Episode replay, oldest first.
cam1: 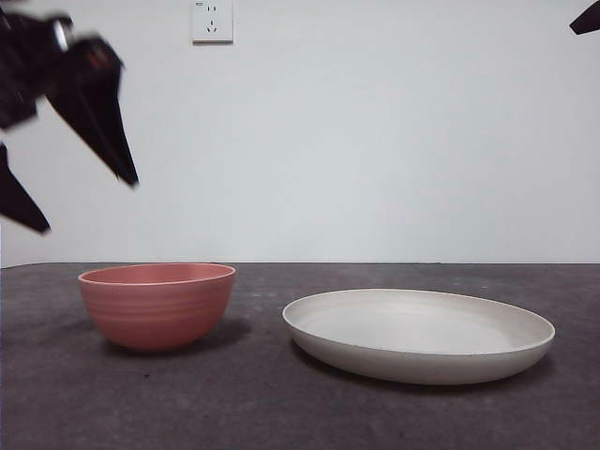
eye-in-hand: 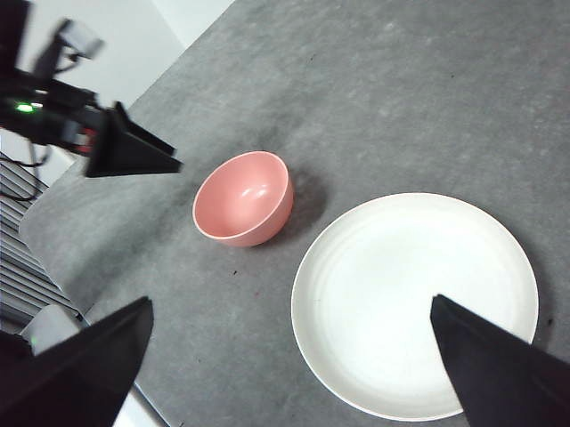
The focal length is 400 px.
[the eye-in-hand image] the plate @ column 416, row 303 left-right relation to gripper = Right
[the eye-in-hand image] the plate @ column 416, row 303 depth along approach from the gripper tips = 194 mm
